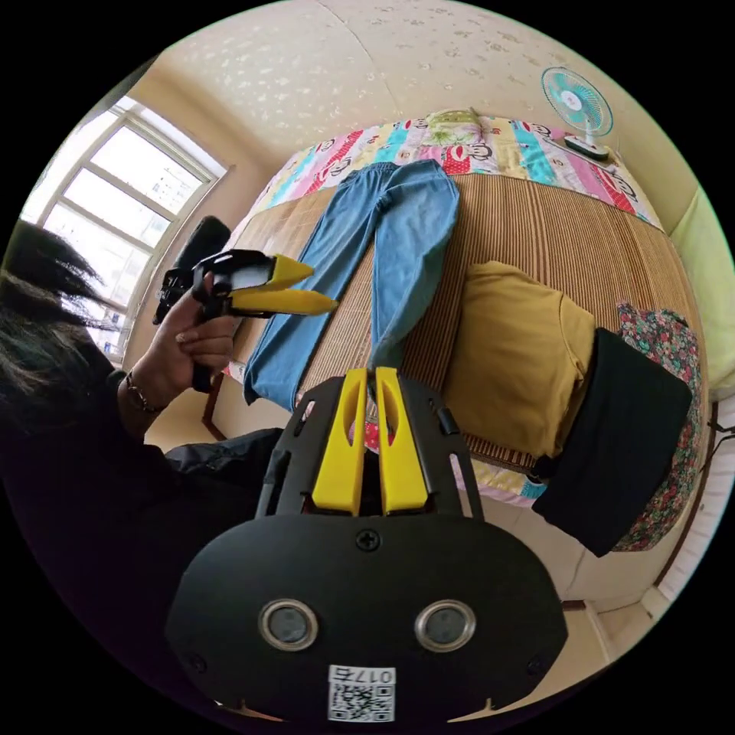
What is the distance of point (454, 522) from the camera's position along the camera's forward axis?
0.153ft

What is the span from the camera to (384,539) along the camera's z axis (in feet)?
0.144

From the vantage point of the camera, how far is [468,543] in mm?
41

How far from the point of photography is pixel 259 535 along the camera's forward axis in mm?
42

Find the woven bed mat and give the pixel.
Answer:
[536,230]

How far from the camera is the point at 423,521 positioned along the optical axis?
4.8cm

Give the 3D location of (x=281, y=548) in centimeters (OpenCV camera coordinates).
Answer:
(-2.2, 4.4, 4.0)

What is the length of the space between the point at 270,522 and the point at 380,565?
0.100 feet

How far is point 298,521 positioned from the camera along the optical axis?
0.155ft

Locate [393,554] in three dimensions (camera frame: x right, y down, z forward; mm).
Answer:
(6, 43, 41)

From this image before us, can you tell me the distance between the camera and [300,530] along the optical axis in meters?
0.045

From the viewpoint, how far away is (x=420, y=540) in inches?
1.70
